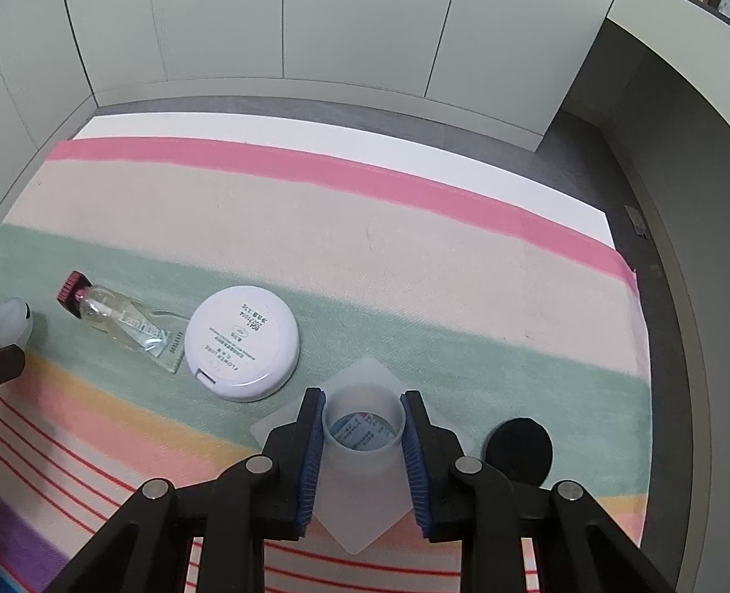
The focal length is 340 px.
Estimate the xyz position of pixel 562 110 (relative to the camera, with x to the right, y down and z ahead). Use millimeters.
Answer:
(1049, -1005, 1420)

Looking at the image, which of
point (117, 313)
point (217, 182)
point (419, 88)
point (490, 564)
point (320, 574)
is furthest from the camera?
point (419, 88)

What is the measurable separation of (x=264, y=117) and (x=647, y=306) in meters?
1.191

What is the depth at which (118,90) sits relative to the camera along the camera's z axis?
96.2cm

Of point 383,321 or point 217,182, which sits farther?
point 217,182

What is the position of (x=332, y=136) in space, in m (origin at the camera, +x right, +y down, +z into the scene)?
(-0.026, -0.132, 0.263)

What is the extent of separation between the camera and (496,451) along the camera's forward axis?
15.6 centimetres

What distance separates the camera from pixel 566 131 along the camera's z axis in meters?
1.290

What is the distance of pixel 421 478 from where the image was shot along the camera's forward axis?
7.8 centimetres

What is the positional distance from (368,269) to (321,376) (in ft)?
0.230

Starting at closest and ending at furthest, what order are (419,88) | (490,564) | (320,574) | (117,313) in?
(490,564), (320,574), (117,313), (419,88)

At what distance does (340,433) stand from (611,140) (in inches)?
78.27

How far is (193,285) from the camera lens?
0.611 feet

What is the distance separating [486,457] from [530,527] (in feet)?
0.335

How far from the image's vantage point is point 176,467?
0.453 ft

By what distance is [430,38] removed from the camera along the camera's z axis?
82.7 centimetres

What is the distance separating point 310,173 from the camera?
0.238 meters

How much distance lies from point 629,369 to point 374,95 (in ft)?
3.766

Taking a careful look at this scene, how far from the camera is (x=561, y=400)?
181 mm

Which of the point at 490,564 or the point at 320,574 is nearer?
the point at 490,564

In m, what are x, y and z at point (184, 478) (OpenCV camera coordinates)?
(-0.089, 0.089, 0.136)

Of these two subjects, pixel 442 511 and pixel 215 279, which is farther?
pixel 215 279

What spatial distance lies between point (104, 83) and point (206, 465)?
1.611 metres
